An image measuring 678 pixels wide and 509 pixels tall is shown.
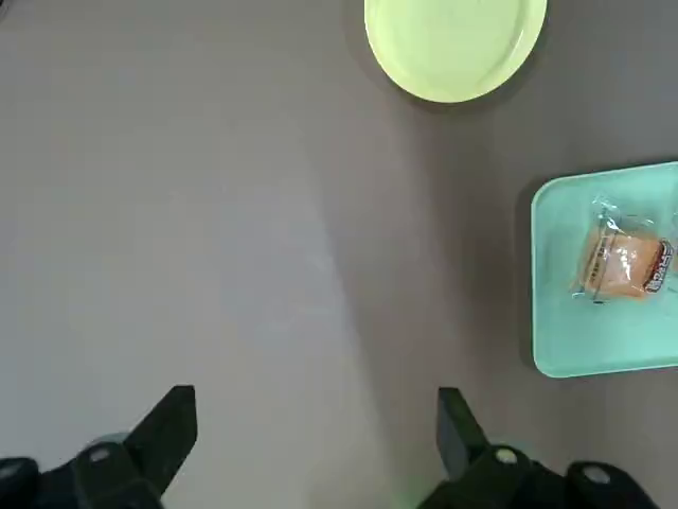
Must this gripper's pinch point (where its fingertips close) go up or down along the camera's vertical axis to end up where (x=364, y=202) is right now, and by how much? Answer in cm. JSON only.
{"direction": "up", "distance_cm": 12.1}

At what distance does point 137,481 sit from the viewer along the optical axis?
80 mm

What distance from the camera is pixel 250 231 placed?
518mm

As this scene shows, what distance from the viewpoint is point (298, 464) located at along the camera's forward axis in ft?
2.028

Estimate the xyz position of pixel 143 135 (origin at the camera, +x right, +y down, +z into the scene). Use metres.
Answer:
(-0.237, -0.150, 0.491)

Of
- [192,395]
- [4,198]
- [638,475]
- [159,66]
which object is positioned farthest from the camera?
[638,475]

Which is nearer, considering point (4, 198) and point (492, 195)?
point (492, 195)

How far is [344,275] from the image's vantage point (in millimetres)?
528

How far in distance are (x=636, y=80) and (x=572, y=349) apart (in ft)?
1.078

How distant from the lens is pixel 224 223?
517 mm

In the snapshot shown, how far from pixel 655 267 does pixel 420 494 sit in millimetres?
450

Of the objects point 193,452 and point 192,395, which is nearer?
point 192,395

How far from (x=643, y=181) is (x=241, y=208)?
0.478 metres

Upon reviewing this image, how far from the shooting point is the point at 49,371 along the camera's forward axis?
23.38 inches

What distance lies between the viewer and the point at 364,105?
0.469 m

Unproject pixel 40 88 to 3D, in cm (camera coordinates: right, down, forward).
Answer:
(-35.4, -20.3, 48.1)

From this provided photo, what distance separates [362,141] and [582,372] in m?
0.417

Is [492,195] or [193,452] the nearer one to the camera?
[492,195]

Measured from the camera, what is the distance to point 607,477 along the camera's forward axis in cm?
8.7

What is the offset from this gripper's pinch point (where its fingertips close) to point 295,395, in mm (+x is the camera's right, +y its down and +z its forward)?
(-57, 140, 427)

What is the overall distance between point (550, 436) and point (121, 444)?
62.8 centimetres

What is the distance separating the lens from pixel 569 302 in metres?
0.520

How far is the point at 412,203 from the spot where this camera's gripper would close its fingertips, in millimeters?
374

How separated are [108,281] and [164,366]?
141 millimetres

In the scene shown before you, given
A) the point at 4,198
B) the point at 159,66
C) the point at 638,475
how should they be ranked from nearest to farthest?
the point at 159,66, the point at 4,198, the point at 638,475

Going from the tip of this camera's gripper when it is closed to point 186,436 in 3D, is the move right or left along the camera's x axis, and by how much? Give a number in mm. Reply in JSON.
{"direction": "left", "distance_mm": 42}

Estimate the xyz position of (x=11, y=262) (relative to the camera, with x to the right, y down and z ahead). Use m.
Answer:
(-0.443, 0.003, 0.547)
